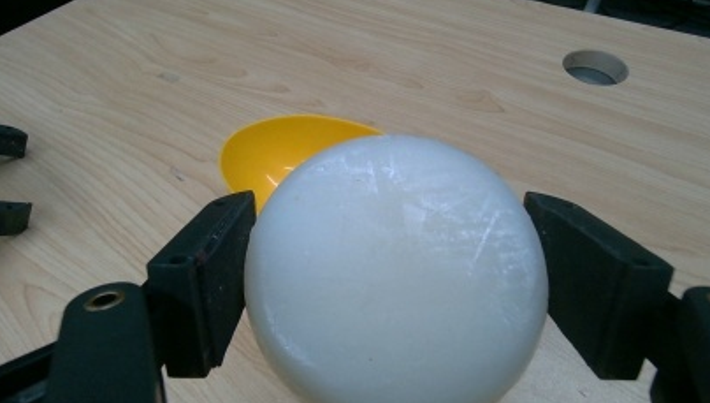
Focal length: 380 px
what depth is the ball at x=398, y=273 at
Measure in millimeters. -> It's roughly 74 mm from the lens.
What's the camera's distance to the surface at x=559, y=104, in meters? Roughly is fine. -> 0.29 m from the camera.
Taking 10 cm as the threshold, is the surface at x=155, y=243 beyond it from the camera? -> yep
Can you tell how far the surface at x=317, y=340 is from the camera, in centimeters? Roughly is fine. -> Depth: 7 cm.
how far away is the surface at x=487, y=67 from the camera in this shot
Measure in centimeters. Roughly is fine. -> Depth: 32 cm.
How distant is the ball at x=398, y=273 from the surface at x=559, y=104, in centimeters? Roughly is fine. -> Approximately 28 cm.
